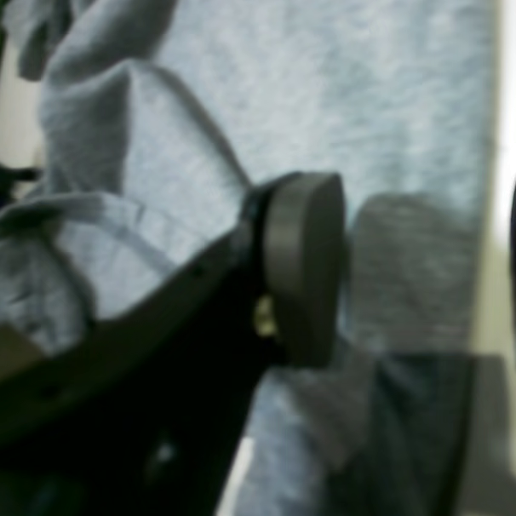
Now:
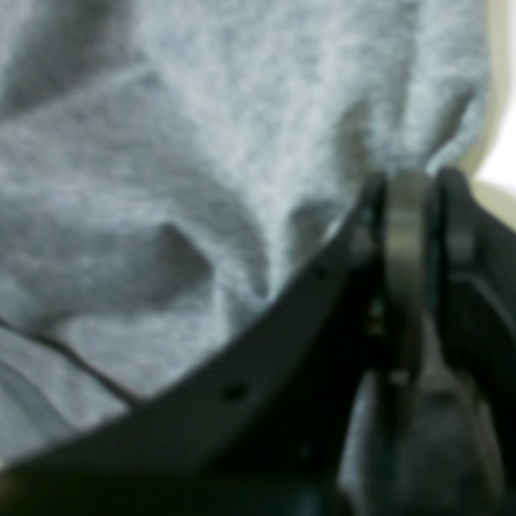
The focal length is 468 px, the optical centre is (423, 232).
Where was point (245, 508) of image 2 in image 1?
on the gripper
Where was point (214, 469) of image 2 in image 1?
on the gripper
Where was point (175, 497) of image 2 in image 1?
on the gripper
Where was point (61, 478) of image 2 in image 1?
on the gripper
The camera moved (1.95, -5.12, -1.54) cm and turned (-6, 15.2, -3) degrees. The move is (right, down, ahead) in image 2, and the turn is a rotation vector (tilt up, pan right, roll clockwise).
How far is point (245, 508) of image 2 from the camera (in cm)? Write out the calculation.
Match in image 1: it moves with the camera, so can't triangulate
Depth ≈ 3.9 cm
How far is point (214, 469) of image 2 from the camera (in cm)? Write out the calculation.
Match in image 1: it moves with the camera, so can't triangulate
Depth ≈ 4.8 cm
